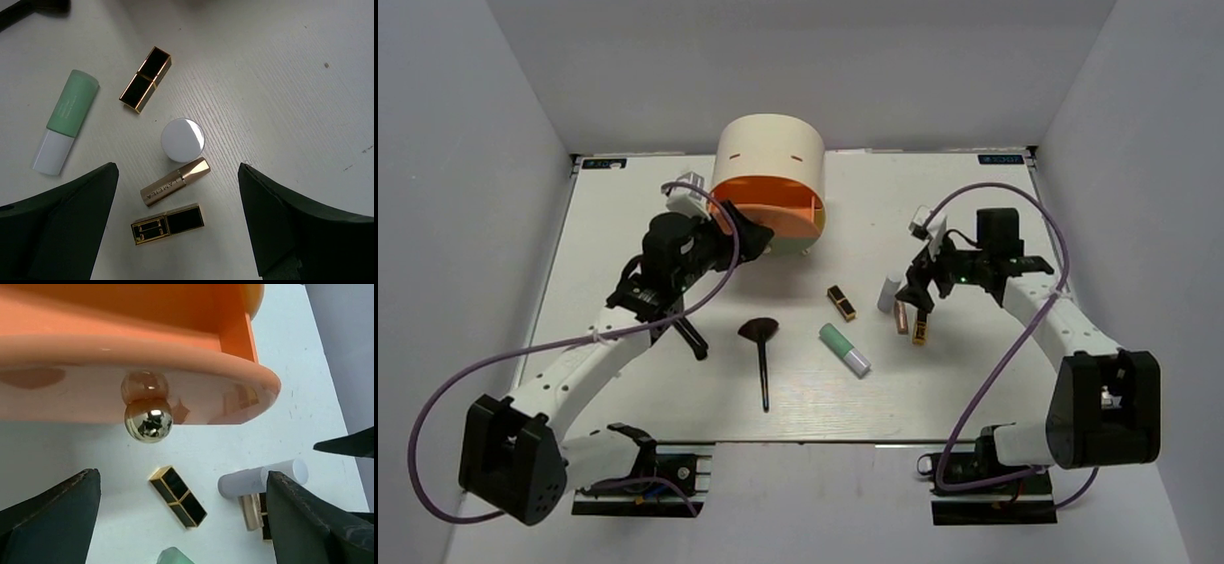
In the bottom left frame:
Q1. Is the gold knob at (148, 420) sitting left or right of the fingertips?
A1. Left

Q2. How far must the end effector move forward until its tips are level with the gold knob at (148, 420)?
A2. Around 2.6 centimetres

